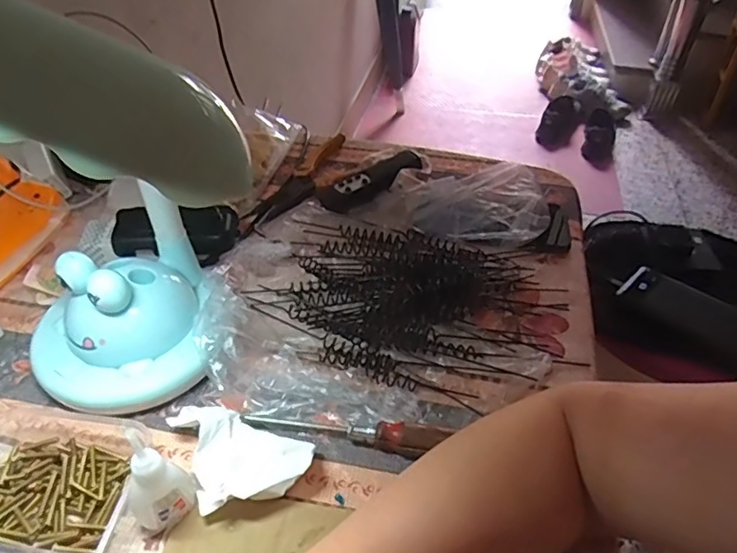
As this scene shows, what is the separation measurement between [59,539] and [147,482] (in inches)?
2.83

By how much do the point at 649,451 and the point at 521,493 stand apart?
67 millimetres

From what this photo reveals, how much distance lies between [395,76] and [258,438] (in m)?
2.43

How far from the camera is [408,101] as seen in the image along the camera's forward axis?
8.832 feet

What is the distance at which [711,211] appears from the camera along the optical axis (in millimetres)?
2021

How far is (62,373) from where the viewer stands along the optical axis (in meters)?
0.40

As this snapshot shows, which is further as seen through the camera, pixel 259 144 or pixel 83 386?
pixel 259 144

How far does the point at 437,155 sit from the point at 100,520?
50.4cm

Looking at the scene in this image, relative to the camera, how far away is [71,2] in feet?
2.74

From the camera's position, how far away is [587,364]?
445 millimetres

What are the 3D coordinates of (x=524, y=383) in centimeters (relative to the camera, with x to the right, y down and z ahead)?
(11.8, 8.1, 42.5)

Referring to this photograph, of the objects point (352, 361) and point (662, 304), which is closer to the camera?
point (352, 361)

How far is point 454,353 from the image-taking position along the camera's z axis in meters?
0.44

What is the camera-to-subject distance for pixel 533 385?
0.42 meters

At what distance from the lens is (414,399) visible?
412 mm

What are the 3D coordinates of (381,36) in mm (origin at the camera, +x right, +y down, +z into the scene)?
(57, -1034, 2425)

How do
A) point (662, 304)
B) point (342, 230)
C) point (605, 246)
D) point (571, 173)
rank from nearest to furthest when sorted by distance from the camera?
point (342, 230), point (662, 304), point (605, 246), point (571, 173)

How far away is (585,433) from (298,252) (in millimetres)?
316

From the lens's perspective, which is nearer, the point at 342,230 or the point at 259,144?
the point at 342,230

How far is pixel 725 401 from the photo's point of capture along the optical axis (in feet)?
0.89

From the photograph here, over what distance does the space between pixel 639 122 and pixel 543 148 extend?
573 millimetres

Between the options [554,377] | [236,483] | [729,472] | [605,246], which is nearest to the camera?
[729,472]

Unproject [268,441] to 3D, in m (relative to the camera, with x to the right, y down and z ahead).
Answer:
(-0.065, 0.107, 0.364)
